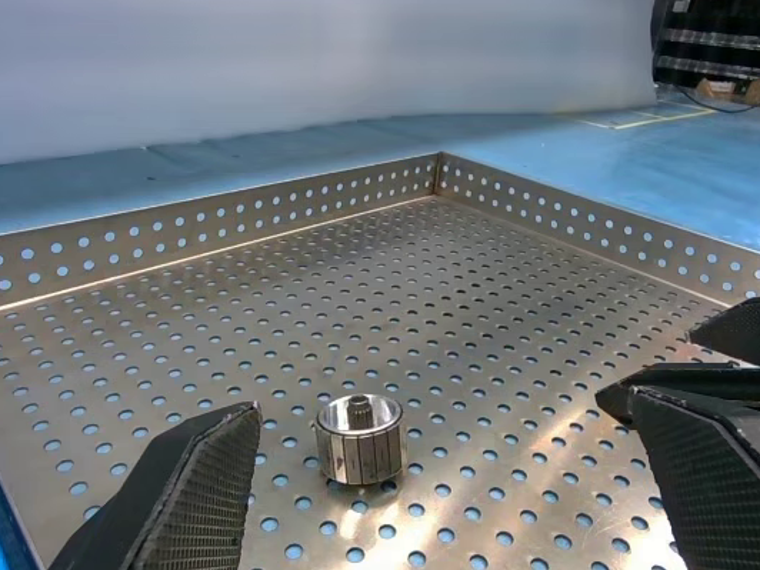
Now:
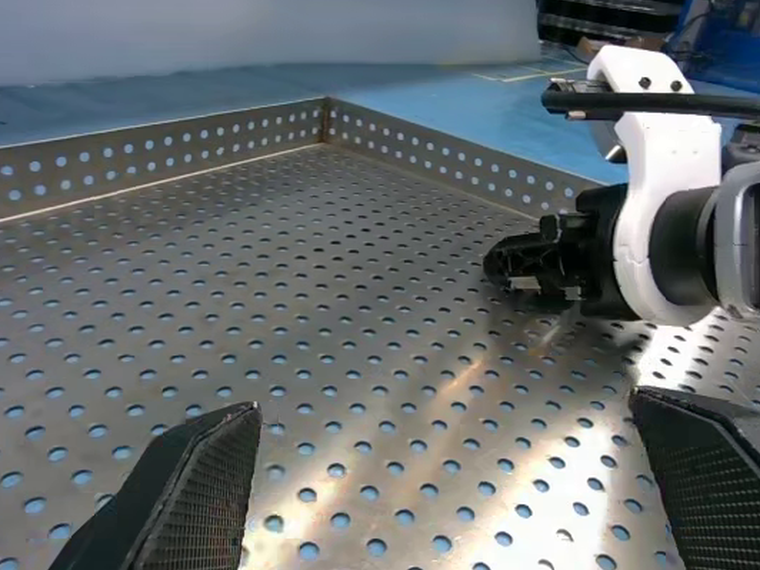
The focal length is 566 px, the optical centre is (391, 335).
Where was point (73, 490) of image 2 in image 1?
hidden
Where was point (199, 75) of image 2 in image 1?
[319, 129]
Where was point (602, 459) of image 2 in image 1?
hidden
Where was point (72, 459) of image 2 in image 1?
hidden
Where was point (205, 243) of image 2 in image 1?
[322, 295]
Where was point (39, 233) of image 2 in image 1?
[178, 282]
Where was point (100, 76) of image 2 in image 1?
[234, 132]
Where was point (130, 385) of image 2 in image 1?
hidden
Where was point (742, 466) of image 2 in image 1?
on the gripper
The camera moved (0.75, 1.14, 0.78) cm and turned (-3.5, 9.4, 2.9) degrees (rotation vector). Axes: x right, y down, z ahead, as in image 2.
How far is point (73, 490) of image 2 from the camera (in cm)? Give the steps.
Match in image 1: hidden, so can't triangulate
Estimated depth ≈ 18.2 cm
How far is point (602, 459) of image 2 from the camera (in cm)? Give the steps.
Match in image 1: hidden, so can't triangulate
Estimated depth ≈ 22.3 cm
